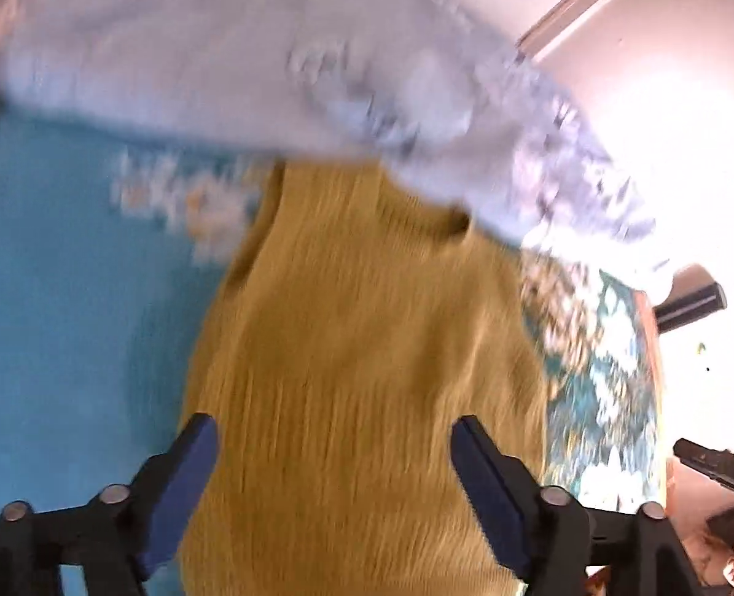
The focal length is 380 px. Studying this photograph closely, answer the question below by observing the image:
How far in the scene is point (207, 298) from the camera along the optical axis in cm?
31.8

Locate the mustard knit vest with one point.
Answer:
(361,387)

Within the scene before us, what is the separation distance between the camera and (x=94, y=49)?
32.7 cm

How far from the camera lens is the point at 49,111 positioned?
28.9 centimetres

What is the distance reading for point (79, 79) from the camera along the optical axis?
0.309 metres

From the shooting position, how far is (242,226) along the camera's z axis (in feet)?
1.202

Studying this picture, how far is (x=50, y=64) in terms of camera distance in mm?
283
